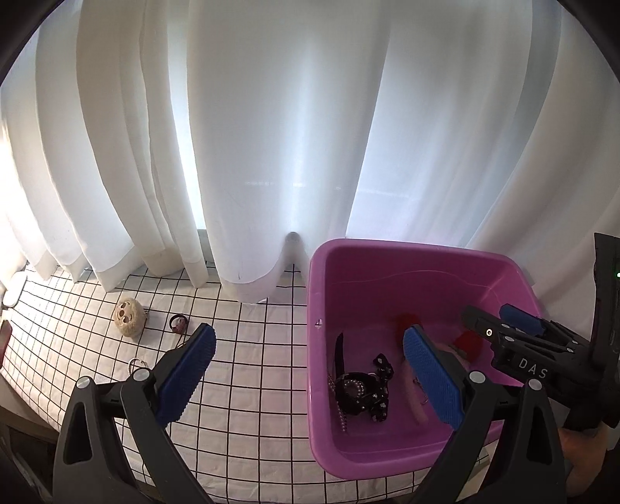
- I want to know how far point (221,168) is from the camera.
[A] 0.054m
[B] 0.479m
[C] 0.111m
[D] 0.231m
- D
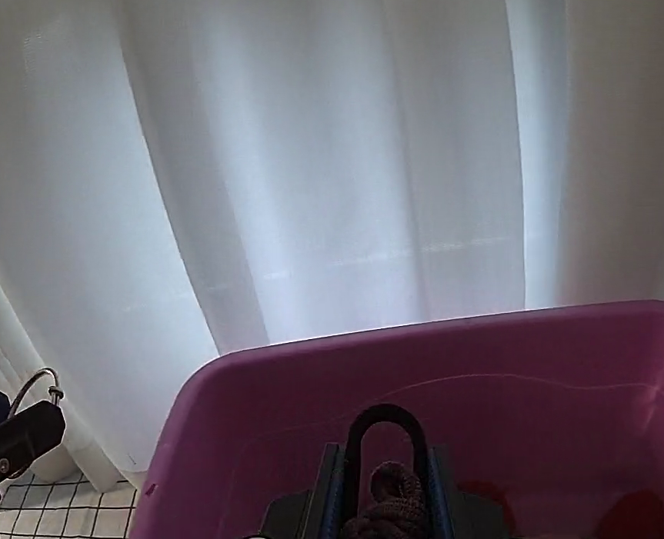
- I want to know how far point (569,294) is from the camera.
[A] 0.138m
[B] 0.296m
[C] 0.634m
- B
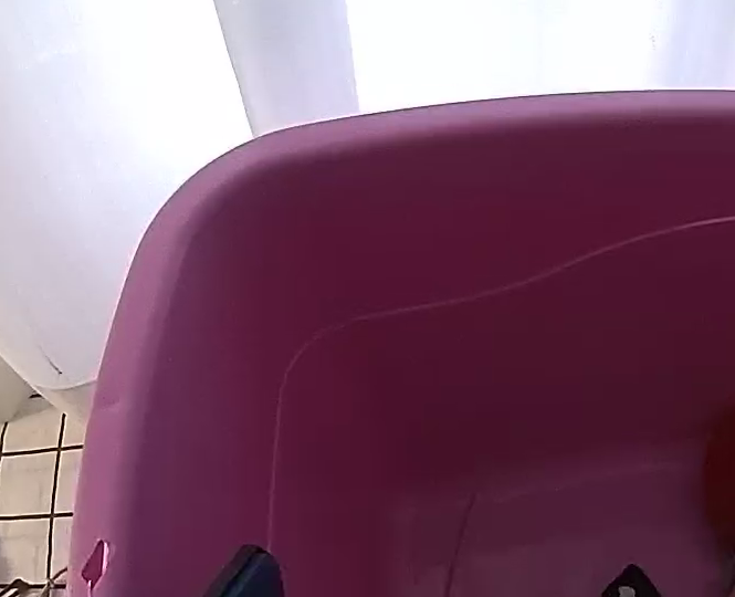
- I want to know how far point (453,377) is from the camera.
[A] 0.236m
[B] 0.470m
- A
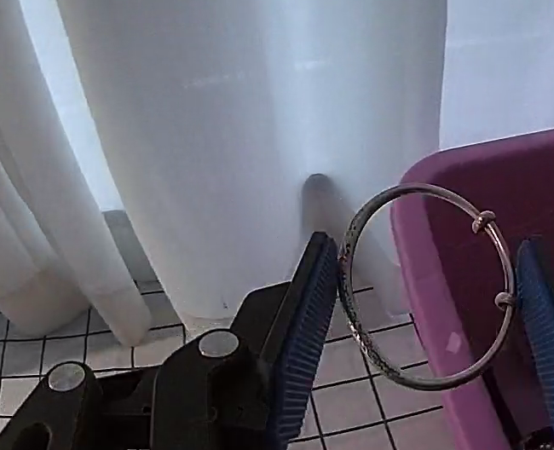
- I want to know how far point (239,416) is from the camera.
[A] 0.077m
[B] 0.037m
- A
